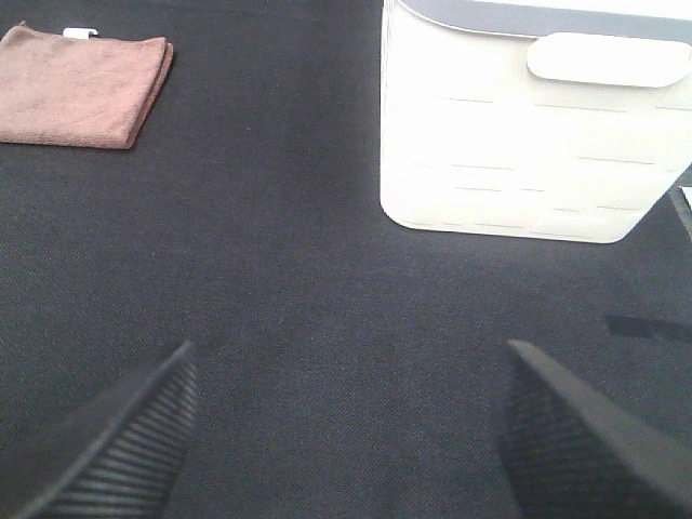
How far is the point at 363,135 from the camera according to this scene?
53.4 cm

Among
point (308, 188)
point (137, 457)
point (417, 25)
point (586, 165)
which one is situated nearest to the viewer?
point (137, 457)

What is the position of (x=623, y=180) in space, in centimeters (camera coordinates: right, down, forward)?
(20.1, -4.4, 39.5)

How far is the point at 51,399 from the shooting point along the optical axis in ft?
1.15

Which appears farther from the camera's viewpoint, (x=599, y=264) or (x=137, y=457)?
(x=599, y=264)

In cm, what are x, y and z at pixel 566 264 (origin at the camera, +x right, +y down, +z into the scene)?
(18.0, 1.9, 44.6)

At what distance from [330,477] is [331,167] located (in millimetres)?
274

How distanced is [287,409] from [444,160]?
20.3 centimetres

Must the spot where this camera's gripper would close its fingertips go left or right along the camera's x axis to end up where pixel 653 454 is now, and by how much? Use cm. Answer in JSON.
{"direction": "right", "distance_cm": 4.2}

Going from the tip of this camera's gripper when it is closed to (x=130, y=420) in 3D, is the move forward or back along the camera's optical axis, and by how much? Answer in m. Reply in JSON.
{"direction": "back", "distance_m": 0.035}

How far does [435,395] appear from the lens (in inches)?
14.47

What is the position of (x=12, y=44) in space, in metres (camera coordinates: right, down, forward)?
(-0.349, -0.205, 0.570)

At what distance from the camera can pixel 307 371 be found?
37.3cm

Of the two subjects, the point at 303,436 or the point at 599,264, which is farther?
the point at 599,264

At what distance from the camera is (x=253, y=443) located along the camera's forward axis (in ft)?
1.11

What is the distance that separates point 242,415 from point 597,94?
299 mm

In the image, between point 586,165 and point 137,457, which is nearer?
point 137,457

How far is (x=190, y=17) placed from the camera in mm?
646

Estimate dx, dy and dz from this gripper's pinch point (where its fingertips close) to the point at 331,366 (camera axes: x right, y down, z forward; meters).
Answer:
(-0.011, 0.056, 0.256)

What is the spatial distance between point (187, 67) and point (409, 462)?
45.9 cm

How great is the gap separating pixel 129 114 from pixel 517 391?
496mm

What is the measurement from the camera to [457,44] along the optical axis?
0.31 m

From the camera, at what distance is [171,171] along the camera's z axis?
19.17 inches

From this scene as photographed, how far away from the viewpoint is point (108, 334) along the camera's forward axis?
0.38 meters

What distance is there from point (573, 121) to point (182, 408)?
1.055 ft

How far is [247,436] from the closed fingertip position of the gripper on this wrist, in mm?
248

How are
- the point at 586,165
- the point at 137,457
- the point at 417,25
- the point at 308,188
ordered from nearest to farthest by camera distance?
the point at 137,457, the point at 417,25, the point at 586,165, the point at 308,188
